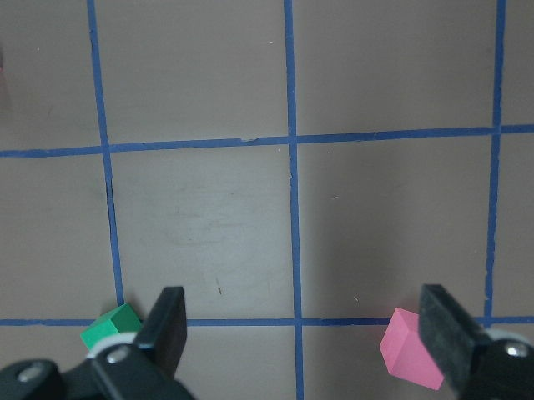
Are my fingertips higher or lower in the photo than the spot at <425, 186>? lower
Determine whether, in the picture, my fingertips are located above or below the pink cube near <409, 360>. above
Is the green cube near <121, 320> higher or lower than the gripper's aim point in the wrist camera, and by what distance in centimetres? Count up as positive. -18.6
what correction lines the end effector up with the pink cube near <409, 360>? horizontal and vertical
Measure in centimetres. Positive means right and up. (+13.7, -20.2)
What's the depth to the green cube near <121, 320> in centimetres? 50.2
